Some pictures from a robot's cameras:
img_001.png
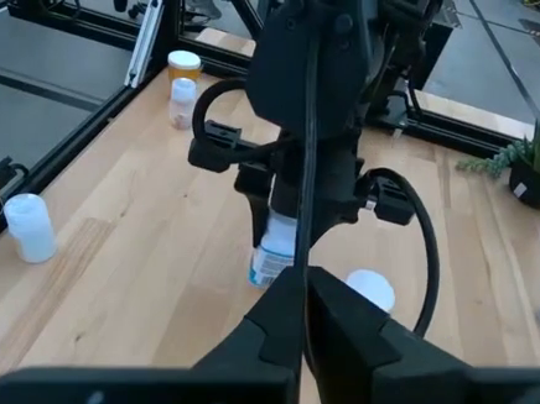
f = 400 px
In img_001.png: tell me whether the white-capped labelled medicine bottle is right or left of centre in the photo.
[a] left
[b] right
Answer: [a]
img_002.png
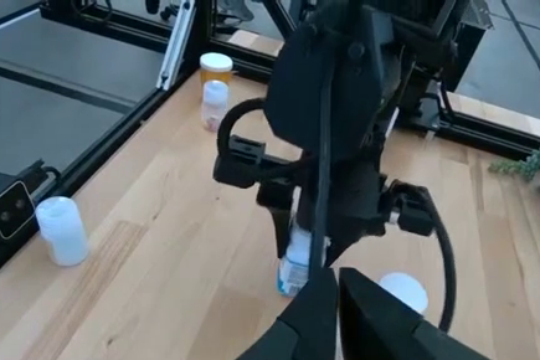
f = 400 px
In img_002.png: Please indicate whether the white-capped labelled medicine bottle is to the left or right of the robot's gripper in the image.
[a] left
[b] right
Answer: [a]
